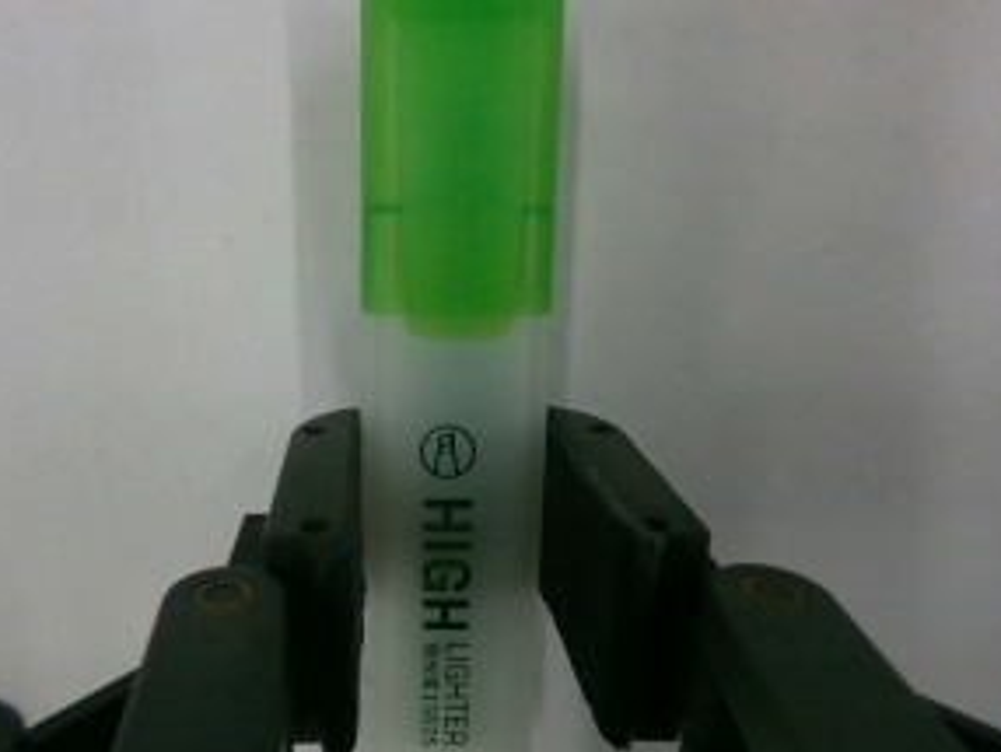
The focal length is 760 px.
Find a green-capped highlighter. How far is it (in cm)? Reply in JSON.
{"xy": [463, 57], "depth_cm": 7.6}
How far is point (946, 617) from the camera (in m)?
0.122
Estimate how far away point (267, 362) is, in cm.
12.0
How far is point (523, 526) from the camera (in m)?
0.091
